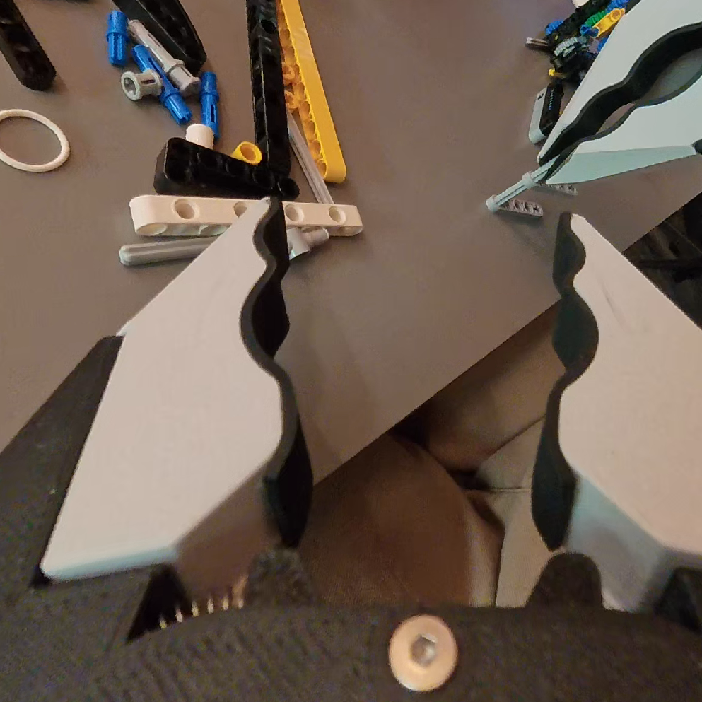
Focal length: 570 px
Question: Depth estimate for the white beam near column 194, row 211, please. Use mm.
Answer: around 150mm

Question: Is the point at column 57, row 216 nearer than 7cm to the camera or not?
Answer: no

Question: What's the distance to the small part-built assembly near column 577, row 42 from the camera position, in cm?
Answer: around 33.9cm

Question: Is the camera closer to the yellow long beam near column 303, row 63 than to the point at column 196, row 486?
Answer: no

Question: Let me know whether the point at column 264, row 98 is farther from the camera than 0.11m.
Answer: yes

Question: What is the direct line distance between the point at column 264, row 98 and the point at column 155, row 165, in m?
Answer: around 0.043m

